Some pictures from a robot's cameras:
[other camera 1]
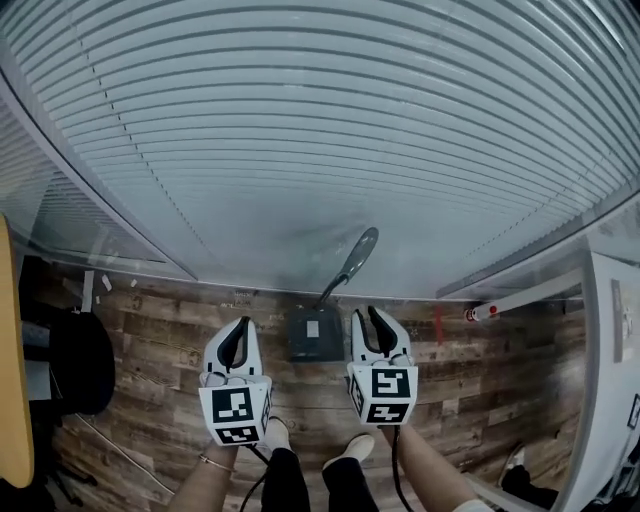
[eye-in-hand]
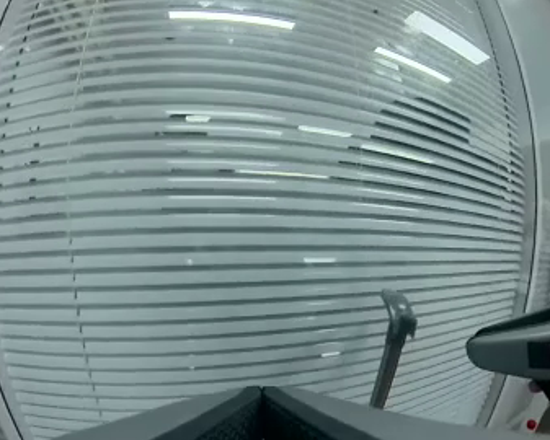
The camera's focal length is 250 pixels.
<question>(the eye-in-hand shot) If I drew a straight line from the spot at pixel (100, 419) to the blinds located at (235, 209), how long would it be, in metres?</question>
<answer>0.356 m</answer>
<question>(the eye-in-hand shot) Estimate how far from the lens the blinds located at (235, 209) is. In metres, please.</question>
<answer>0.291 m</answer>
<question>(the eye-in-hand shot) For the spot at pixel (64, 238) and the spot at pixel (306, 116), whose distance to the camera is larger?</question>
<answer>the spot at pixel (306, 116)</answer>
